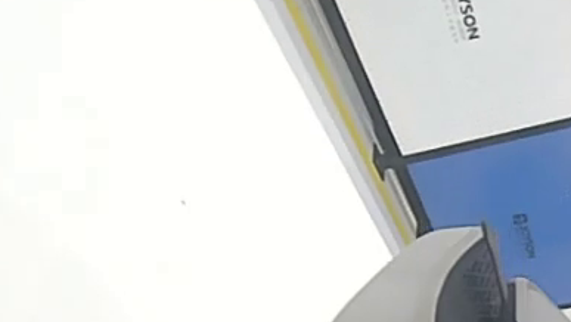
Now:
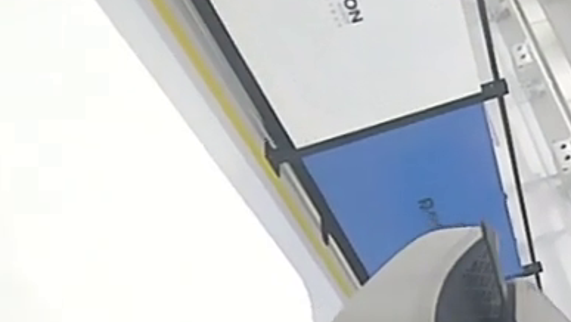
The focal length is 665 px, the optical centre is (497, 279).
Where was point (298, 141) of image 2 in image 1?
[405, 148]
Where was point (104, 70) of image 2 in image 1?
[280, 100]
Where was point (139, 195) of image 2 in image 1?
[299, 219]
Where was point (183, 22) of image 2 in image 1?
[313, 32]
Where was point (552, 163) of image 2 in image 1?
out of view
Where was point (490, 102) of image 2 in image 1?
out of view
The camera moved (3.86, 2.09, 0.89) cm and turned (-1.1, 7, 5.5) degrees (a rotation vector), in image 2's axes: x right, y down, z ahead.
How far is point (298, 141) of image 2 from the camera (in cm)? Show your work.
Match in image 1: (405, 148)
Lens distortion: small
Corrected for the turn = (405, 148) rotated by (1.1, -7, -5.5) degrees = (307, 145)
Shift in x = 307 - 298 = 9 px, too small to triangulate
Estimated depth: about 283.2 cm
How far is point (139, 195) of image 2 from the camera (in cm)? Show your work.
Match in image 1: (299, 219)
Lens distortion: small
Corrected for the turn = (299, 219) rotated by (1.1, -7, -5.5) degrees = (201, 227)
Shift in x = 201 - 139 = 62 px
Pixels from centre = 201 - 497 = -296 px
Depth = (focal length * move right - pixels from centre * move ahead) / shift = (665 * 3.86 - (-296) * 0.89) / 62 = (2566.9 - (-263.44)) / 62 = 2830.34 / 62 = 45.7 cm
